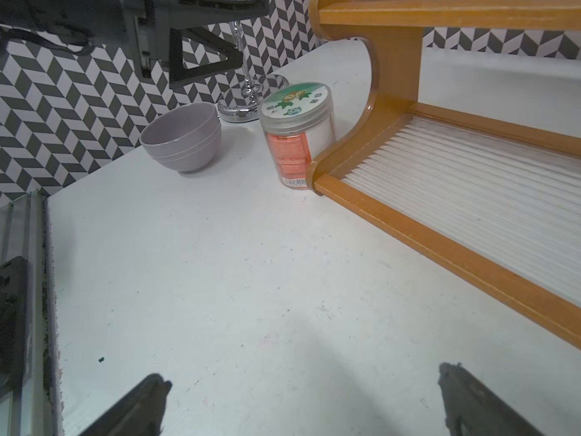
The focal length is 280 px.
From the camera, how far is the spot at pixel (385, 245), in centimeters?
25.4 cm

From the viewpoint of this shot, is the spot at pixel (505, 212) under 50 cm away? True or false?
true

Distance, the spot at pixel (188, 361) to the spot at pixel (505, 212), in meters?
0.289 m

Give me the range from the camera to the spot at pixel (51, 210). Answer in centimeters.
43.6 cm

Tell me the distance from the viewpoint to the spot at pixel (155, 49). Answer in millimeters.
217 mm

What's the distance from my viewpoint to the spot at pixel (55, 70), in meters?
0.455 m

